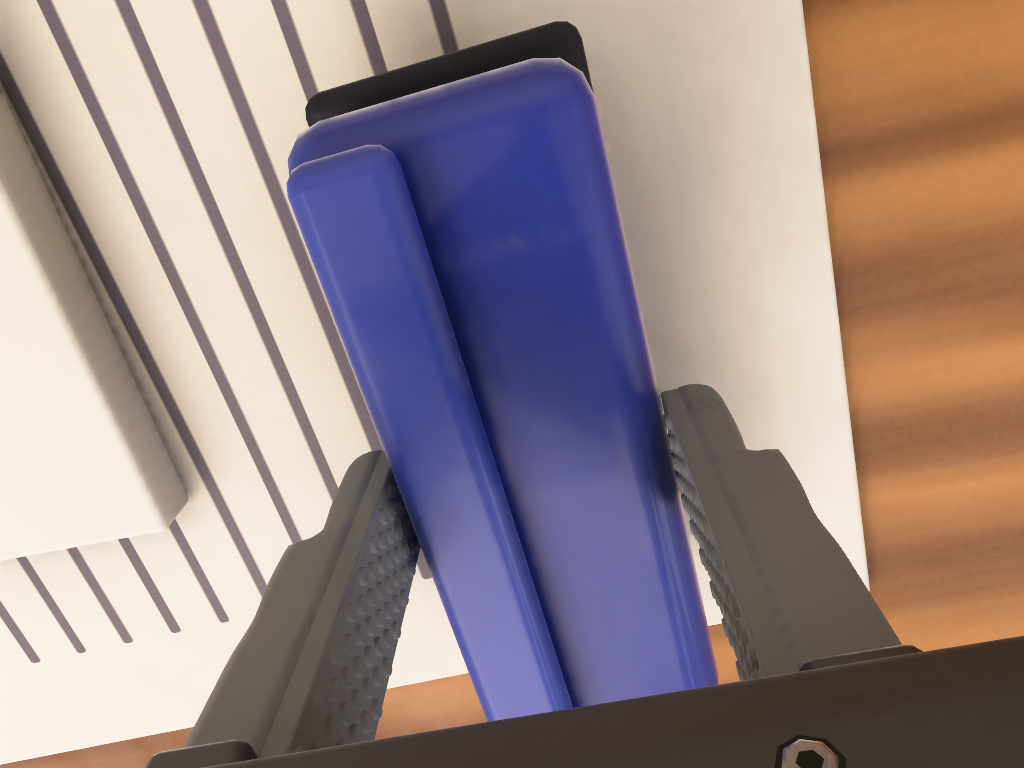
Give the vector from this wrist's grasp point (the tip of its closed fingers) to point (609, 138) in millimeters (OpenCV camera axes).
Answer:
(17, -72, 20)

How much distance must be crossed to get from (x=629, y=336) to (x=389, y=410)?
4.3 cm

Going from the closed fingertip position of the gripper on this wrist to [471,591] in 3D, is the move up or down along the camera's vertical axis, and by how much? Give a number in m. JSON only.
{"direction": "down", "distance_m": 0.023}

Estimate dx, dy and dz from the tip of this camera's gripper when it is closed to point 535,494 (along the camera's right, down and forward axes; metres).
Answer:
(-0.001, 0.005, -0.012)

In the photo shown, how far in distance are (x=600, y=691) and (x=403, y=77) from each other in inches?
5.08

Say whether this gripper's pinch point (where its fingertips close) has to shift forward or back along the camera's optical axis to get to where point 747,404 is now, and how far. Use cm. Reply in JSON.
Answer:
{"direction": "forward", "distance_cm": 4.5}

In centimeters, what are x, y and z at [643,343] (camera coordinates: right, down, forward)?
(2.3, -0.7, 13.2)

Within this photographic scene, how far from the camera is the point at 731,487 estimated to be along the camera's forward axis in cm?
10.8

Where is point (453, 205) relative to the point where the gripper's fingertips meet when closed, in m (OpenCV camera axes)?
(-0.014, -0.044, -0.033)

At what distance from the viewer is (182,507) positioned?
208 mm

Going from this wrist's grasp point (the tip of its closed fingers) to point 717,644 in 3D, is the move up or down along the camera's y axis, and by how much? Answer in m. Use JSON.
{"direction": "down", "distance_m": 0.065}

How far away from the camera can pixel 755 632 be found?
0.083m

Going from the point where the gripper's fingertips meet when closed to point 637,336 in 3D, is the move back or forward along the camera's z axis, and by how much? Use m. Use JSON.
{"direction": "back", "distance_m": 0.022}

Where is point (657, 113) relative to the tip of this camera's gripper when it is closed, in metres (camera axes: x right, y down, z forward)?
(0.028, -0.077, 0.017)

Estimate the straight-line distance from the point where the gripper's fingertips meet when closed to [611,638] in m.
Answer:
0.039

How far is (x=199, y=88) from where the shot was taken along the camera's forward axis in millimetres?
169

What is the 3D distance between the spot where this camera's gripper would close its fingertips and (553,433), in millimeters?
19

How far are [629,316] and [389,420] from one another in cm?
4.4

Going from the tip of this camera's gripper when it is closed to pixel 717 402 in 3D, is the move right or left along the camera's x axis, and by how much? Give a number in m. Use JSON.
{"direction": "right", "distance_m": 0.032}

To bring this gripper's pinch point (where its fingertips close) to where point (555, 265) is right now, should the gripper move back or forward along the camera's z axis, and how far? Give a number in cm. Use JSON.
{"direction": "back", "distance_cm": 3.0}
